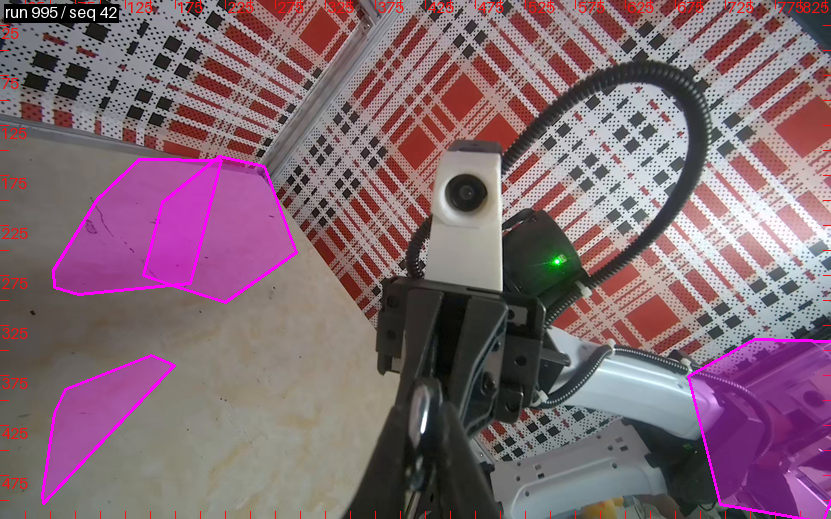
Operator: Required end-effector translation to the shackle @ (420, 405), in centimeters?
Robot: right by 0.0 cm; up by 1.5 cm; back by 0.4 cm
